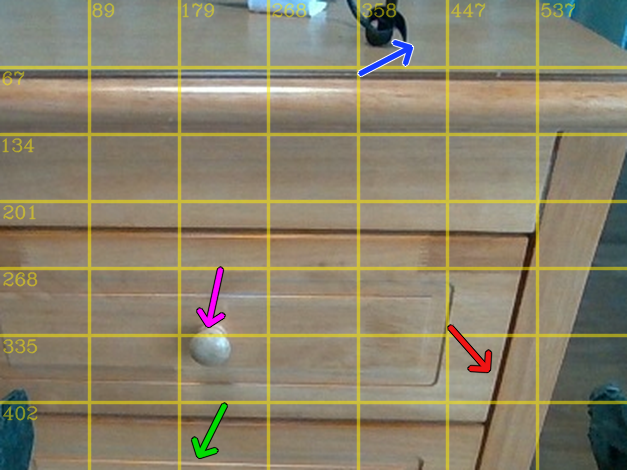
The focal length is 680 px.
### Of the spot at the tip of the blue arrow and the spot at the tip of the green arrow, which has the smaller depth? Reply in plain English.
The spot at the tip of the blue arrow, I think.

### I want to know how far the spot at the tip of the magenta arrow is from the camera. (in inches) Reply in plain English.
16.4 inches from the camera.

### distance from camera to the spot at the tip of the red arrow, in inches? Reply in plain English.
Its depth is about 17.6 inches.

